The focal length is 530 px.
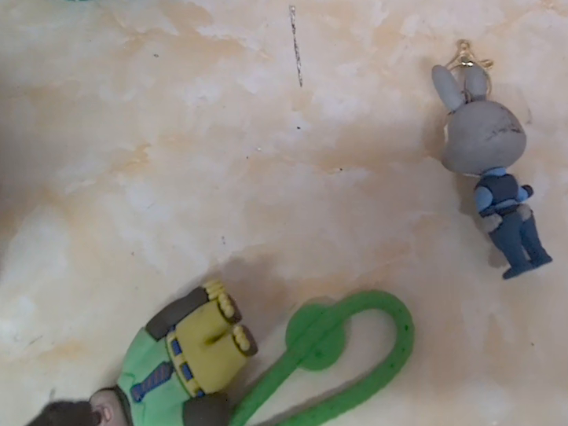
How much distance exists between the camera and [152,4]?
0.859ft

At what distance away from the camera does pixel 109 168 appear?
0.782 ft

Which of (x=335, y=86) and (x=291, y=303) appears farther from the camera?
(x=335, y=86)

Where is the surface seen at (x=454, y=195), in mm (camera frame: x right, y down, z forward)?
(73, -8, 221)

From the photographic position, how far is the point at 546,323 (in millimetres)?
203

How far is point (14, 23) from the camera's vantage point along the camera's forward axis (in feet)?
0.869

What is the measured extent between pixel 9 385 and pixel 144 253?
0.063 meters

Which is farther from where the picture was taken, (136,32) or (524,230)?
(136,32)

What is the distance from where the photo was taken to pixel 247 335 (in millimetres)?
194

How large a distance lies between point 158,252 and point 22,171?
7.2 cm

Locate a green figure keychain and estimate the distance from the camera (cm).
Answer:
(195, 376), 19.1 cm

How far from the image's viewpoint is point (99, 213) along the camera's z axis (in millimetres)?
233

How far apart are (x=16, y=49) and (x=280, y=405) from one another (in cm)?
19.7

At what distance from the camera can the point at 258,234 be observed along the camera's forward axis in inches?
8.82

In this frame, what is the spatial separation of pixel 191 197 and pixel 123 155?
0.037m

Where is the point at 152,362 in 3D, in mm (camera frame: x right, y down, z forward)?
(-44, 46, 195)

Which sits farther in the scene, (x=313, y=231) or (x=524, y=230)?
(x=313, y=231)

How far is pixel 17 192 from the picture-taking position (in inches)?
9.40
